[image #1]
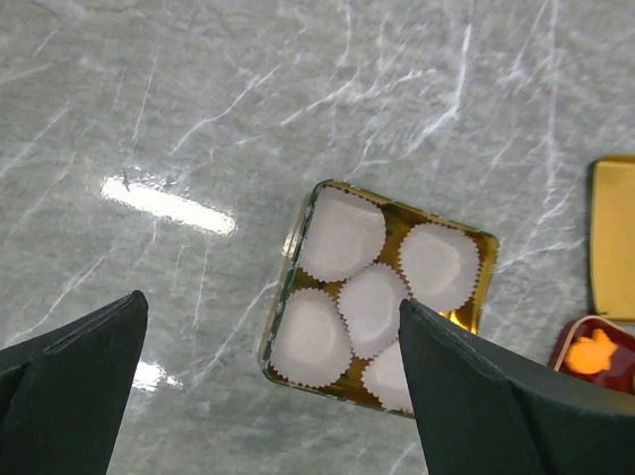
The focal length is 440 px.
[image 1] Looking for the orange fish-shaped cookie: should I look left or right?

right

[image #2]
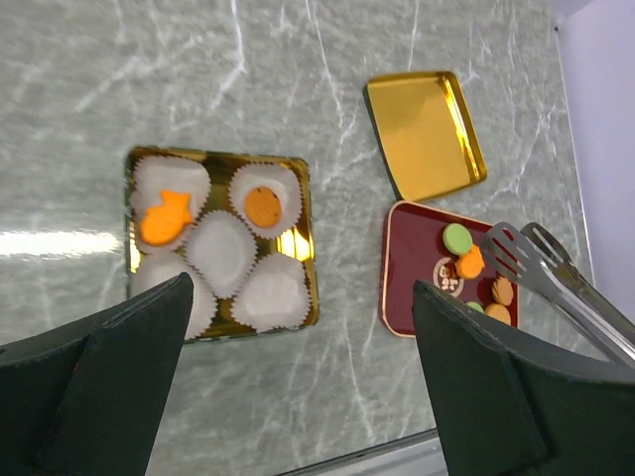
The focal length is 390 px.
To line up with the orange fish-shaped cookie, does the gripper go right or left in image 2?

left

